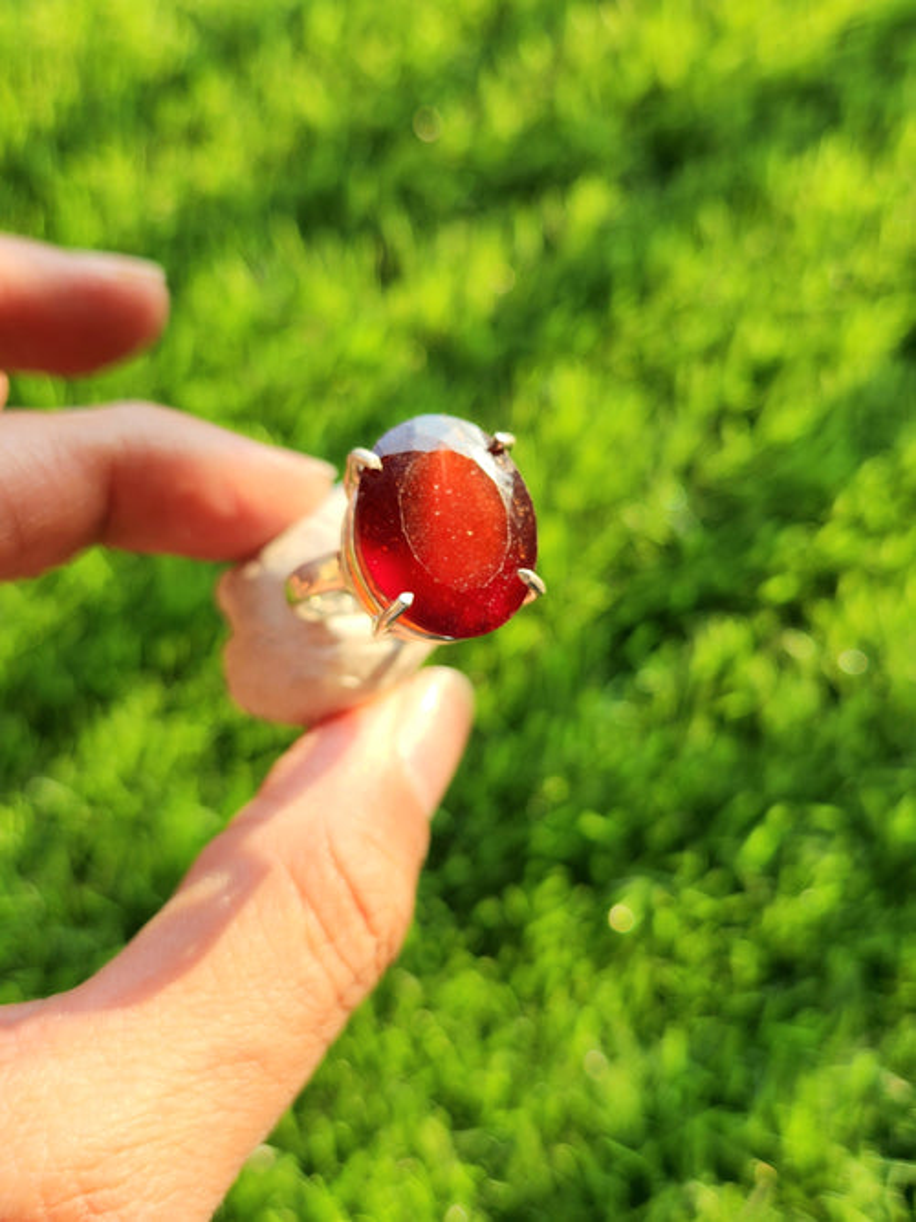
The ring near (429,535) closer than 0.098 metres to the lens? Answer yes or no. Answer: No
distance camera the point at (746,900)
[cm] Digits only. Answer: 22.0
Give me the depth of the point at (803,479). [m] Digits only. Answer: 0.250
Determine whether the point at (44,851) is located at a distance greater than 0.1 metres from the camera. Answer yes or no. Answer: Yes
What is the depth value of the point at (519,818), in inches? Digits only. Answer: 9.1
